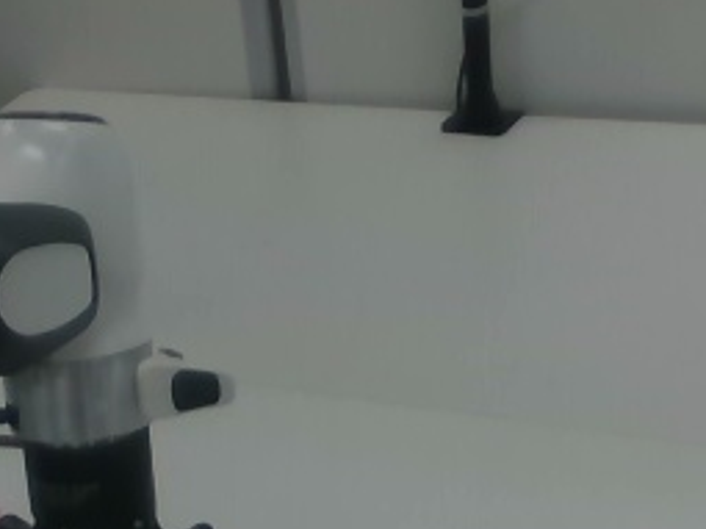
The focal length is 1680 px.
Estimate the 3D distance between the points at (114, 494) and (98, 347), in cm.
8.8
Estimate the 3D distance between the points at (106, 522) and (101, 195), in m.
0.18
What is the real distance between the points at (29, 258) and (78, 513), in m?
0.17
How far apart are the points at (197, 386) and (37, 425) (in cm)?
9.6
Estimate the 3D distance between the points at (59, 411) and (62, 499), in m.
0.06
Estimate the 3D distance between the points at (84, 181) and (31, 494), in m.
0.19
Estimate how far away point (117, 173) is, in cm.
91.5
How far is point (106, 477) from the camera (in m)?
0.95
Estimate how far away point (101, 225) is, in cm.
90.7
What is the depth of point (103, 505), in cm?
95.5
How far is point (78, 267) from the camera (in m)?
0.88
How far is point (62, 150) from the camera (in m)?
0.89
